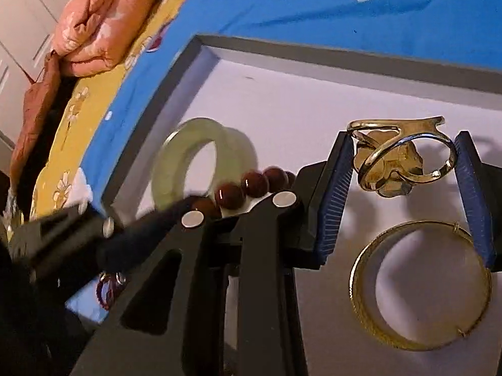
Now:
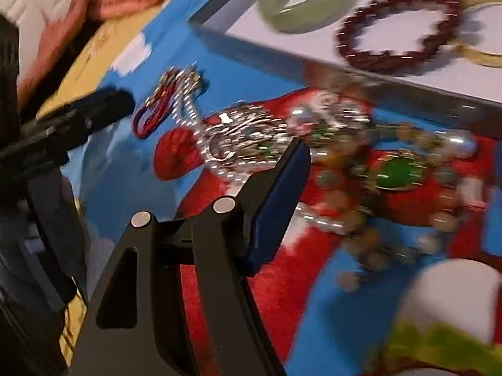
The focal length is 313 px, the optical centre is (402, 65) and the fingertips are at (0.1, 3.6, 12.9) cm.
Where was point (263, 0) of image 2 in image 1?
[156, 181]
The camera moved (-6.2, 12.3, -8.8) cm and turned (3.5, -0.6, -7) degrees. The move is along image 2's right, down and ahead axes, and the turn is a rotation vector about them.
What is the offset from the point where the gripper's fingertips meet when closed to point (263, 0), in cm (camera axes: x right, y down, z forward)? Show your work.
Same point in image 1: (156, 181)
Lens distortion: too large to triangulate
Estimated depth ≈ 24.2 cm
Right of the camera ≈ -11.7 cm
Down from the camera ≈ -5.5 cm
Offset = (right, down, depth) − fingertips = (-11.7, -5.5, 24.2) − (0.1, 3.6, 12.9) = (-11.8, -9.1, 11.3) cm
Would the fingertips close on that exact spot? no
